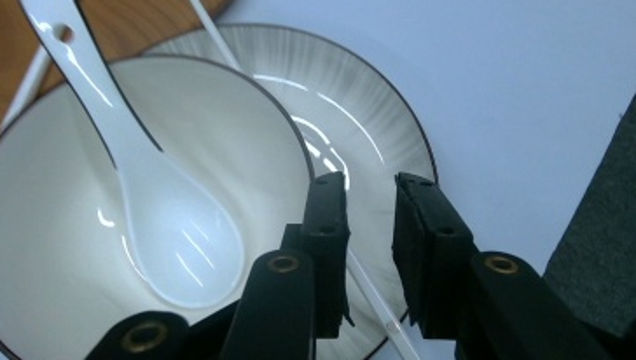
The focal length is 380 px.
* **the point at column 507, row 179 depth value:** 21 cm
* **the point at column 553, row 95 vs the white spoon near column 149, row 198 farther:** the point at column 553, row 95
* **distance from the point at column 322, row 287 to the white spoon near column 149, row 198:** 11 cm
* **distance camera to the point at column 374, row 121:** 20 cm
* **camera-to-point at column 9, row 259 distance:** 13 cm
